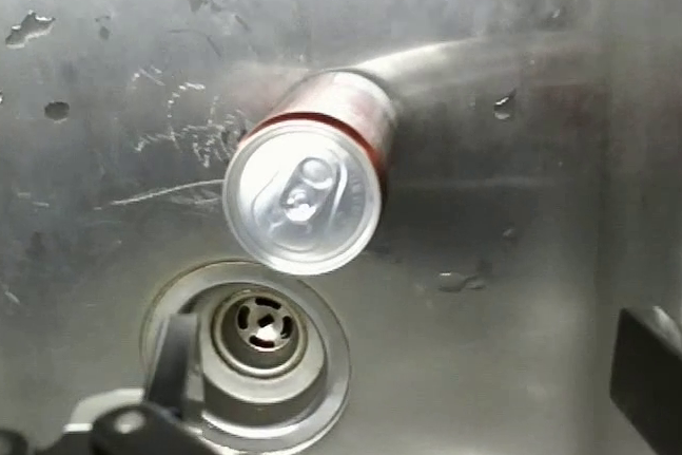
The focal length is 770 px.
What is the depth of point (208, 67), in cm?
34.9
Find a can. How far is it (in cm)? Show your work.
Position in the image: (305, 176)
Edges: (233, 158), (383, 183)
Size in the image = sqrt((383 - 233)^2 + (183 - 158)^2) = 152 px
True size ≈ 5.0 cm
Distance = focal length * true size / size in the image = 770 * 5.0 / 152 = 25.3 cm
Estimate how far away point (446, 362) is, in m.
0.379
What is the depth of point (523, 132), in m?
0.329
